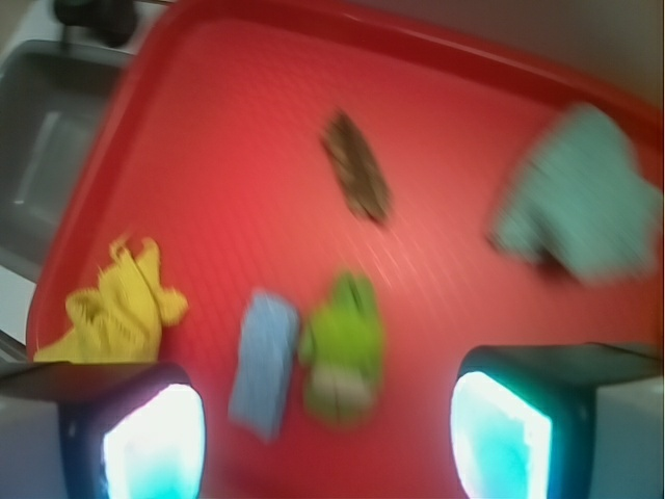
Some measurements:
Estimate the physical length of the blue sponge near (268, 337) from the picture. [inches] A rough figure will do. 3
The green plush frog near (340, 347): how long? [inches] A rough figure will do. 3
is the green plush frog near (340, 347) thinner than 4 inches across yes
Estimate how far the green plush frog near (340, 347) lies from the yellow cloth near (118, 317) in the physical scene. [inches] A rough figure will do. 5
